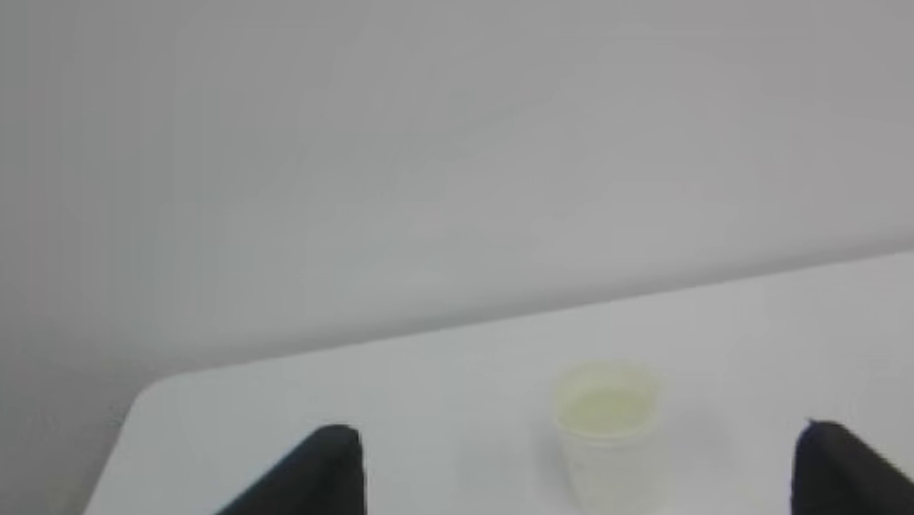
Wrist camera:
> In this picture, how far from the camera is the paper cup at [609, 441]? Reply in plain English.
Relative to the camera, the paper cup at [609, 441] sits at a depth of 47.0cm.
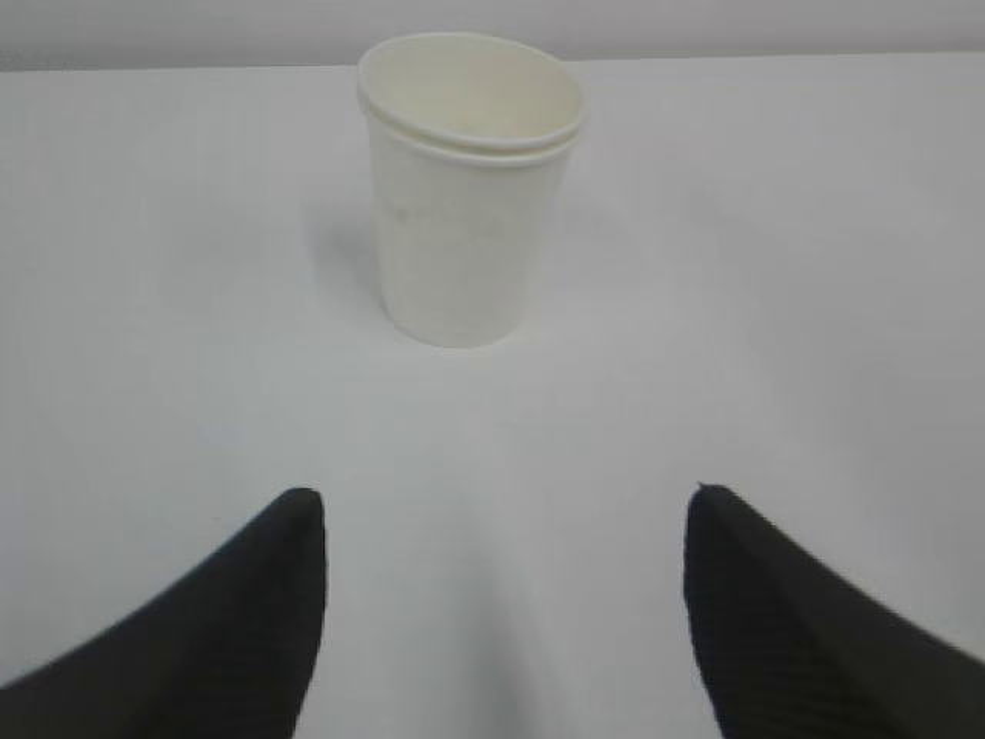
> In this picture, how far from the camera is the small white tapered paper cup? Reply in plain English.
Relative to the camera, the small white tapered paper cup sits at a depth of 21.7cm.
